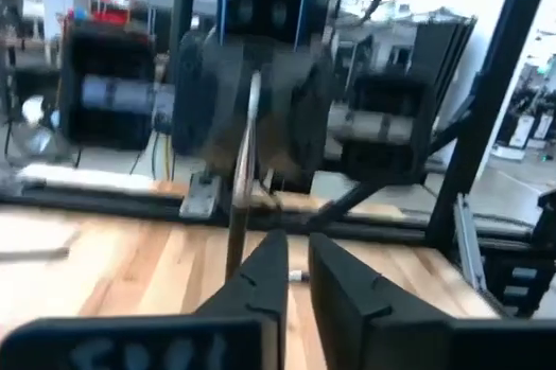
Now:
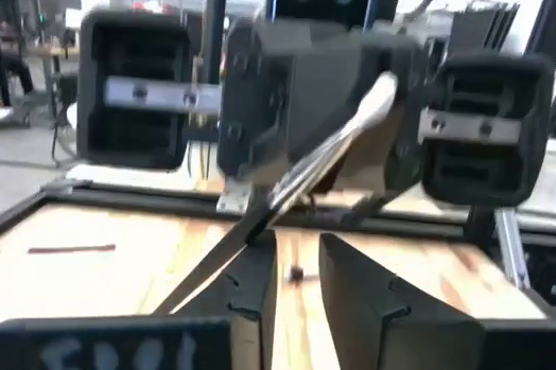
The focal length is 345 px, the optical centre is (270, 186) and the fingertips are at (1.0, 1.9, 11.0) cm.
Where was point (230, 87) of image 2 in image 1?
[181, 91]
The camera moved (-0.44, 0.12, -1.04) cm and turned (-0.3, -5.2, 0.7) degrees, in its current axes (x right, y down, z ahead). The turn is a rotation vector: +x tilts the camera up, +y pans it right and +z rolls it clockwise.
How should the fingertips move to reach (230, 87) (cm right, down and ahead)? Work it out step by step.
Match in image 1: (181, 91)
Lens distortion: small
With the camera's turn undone = (181, 91) rotated by (0.3, 5.2, -0.7) degrees = (212, 92)
Parallax in x = 212 − 230 = -18 px
Pixels from centre = 212 − 270 = -58 px
Depth = (focal length × move right − pixels from centre × move ahead) ÷ parallax = (345 × (-0.44) − (-58) × (-1.04)) ÷ (-18) = (-151.8 − 60.32) ÷ (-18) = -212.12 ÷ (-18) = 11.8 cm
Right of the camera = (x − centre x) × depth ÷ focal length = (230 − 270) × 11.8 ÷ 345 = -1.4 cm
Down from the camera = (y − centre y) × depth ÷ focal length = (87 − 186) × 11.8 ÷ 345 = -3.4 cm
Offset = (right, down, depth) − fingertips = (-1.4, -3.4, 11.8) − (1.0, 1.9, 11.0) = (-2.4, -5.3, 0.8) cm
Is that point where the fingertips would close? no
